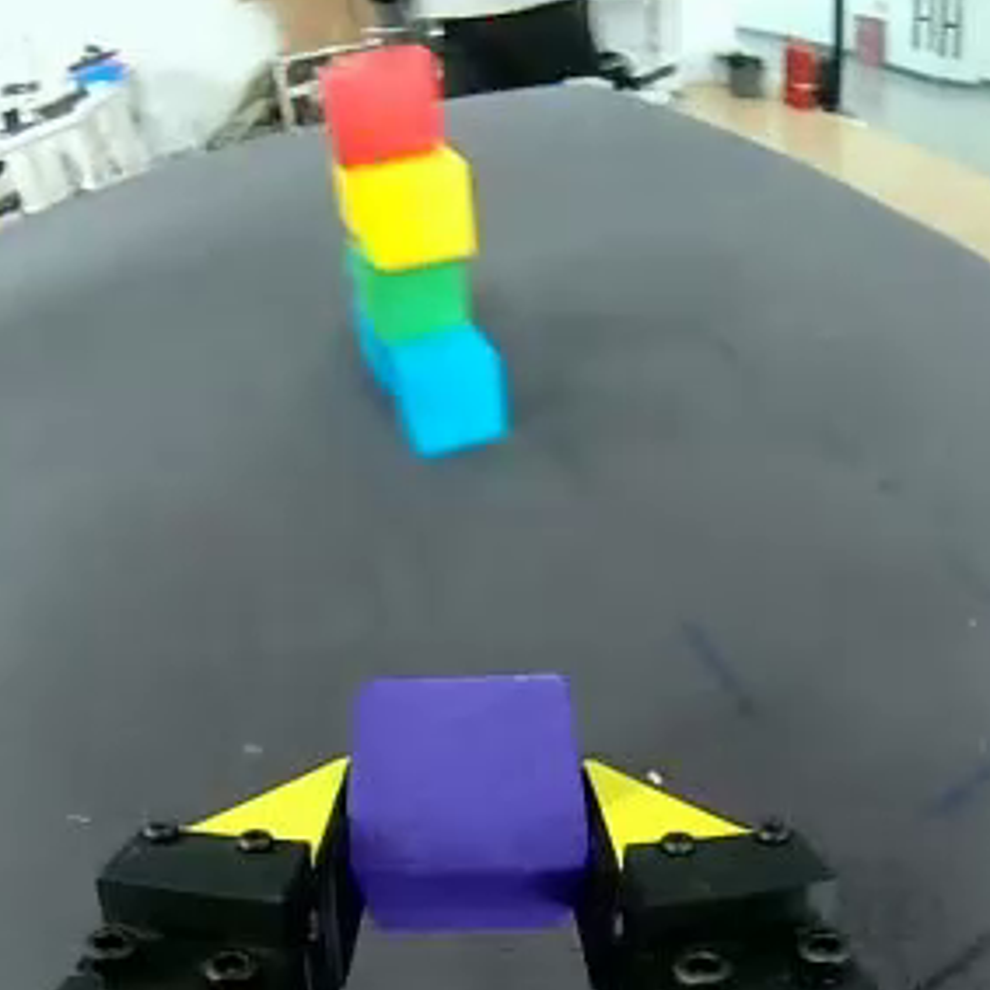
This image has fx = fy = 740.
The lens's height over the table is 14.6 centimeters.
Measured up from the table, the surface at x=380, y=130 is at 10.0 centimeters.
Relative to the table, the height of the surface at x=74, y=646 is 0.0 centimeters.
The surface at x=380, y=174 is 8.8 centimeters above the table.
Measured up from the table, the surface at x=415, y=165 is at 8.9 centimeters.
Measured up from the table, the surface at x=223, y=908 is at 7.6 centimeters.
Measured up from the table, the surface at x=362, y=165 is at 9.0 centimeters.
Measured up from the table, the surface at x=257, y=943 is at 7.3 centimeters.
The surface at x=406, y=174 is 8.7 centimeters above the table.
